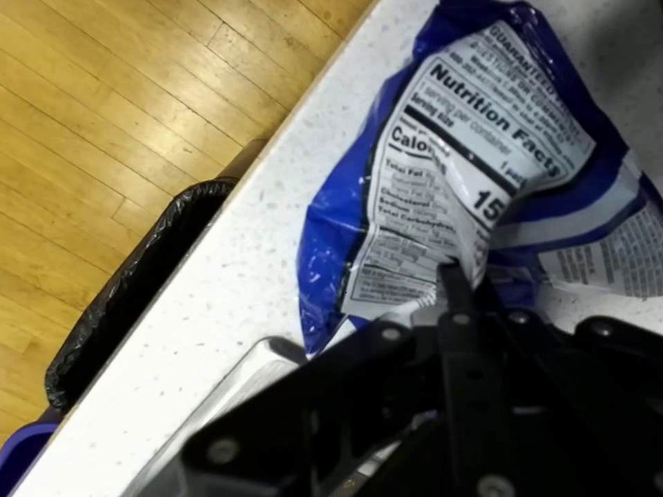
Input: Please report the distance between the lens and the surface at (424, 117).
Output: 14.0 cm.
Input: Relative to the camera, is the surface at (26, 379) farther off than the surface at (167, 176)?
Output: Yes.
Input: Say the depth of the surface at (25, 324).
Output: 120.2 cm.
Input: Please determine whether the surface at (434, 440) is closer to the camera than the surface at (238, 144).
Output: Yes.
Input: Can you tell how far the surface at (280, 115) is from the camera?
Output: 102.5 cm.
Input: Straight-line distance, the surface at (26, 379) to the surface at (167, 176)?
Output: 63.1 cm.
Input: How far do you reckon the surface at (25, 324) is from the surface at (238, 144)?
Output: 65.1 cm.
